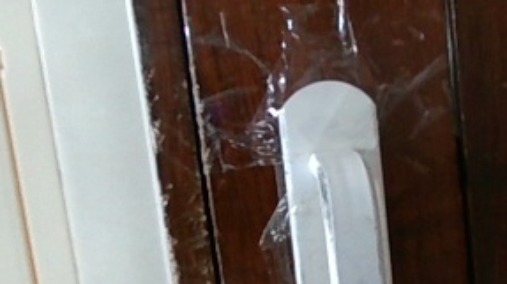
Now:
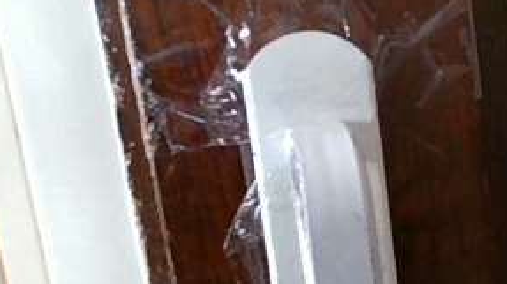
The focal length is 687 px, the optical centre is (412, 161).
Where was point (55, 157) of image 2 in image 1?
[94, 195]
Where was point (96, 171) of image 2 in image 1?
[132, 209]
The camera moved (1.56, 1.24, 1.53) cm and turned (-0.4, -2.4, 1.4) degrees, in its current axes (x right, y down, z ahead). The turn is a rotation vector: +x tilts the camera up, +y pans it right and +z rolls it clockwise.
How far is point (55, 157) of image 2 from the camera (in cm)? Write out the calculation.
In image 1: (94, 195)
Lens distortion: small
Without the rotation = (94, 195) rotated by (0.4, 2.4, -1.4) degrees = (129, 197)
Shift in x = 129 − 55 = 74 px
Pixels from centre = 129 − 412 = -283 px
Depth = (focal length × move right − pixels from centre × move ahead) ÷ shift = (687 × 1.56 − (-283) × 1.53) ÷ 74 = (1071.72 − (-432.99)) ÷ 74 = 1504.71 ÷ 74 = 20.3 cm
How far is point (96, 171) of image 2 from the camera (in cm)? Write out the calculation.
In image 1: (132, 209)
Lens distortion: small
Without the rotation = (132, 209) rotated by (0.4, 2.4, -1.4) degrees = (166, 210)
Shift in x = 166 − 96 = 70 px
Pixels from centre = 166 − 412 = -246 px
Depth = (focal length × move right − pixels from centre × move ahead) ÷ shift = (687 × 1.56 − (-246) × 1.53) ÷ 70 = (1071.72 − (-376.38)) ÷ 70 = 1448.1 ÷ 70 = 20.7 cm
